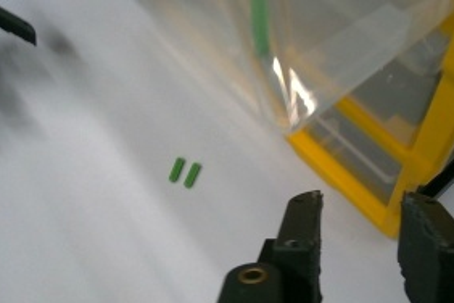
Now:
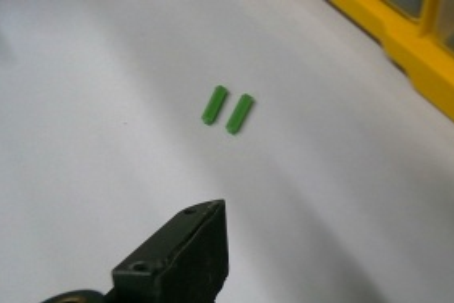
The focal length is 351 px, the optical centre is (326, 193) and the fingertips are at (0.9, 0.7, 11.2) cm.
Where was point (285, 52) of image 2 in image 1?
[220, 132]
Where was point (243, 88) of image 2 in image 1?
[194, 158]
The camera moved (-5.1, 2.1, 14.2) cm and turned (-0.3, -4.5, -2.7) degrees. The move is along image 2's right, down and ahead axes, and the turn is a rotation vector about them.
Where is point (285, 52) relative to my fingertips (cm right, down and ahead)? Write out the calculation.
Same point in image 1: (220, 132)
Lens distortion: small
With the camera's turn undone = (220, 132) rotated by (0.3, 4.5, 2.7) degrees = (252, 127)
Parallax in y = 127 − 52 = 75 px
Pixels from centre = 127 − 193 = -66 px
Depth = (focal length × move down − pixels from centre × move ahead) / parallax = (351 × 2.1 − (-66) × 14.2) / 75 = (737.1 − (-937.2)) / 75 = 1674.3 / 75 = 22.3 cm
Right of the camera = (x − centre x) × depth / focal length = (285 − 326) × 22.3 / 351 = -2.6 cm
Down from the camera = (y − centre y) × depth / focal length = (52 − 193) × 22.3 / 351 = -9.0 cm
Offset = (right, down, depth) − fingertips = (-2.6, -9.0, 22.3) − (0.9, 0.7, 11.2) = (-3.5, -9.7, 11.1) cm
Between the fingers? no
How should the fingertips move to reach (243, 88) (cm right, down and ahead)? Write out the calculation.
Same point in image 1: (194, 158)
Lens distortion: small
With the camera's turn undone = (194, 158) rotated by (0.3, 4.5, 2.7) degrees = (226, 152)
Parallax in y = 152 − 88 = 64 px
Pixels from centre = 152 − 193 = -41 px
Depth = (focal length × move down − pixels from centre × move ahead) / parallax = (351 × 2.1 − (-41) × 14.2) / 64 = (737.1 − (-582.2)) / 64 = 1319.3 / 64 = 20.6 cm
Right of the camera = (x − centre x) × depth / focal length = (243 − 326) × 20.6 / 351 = -4.9 cm
Down from the camera = (y − centre y) × depth / focal length = (88 − 193) × 20.6 / 351 = -6.2 cm
Offset = (right, down, depth) − fingertips = (-4.9, -6.2, 20.6) − (0.9, 0.7, 11.2) = (-5.8, -6.9, 9.4) cm
Between the fingers? no
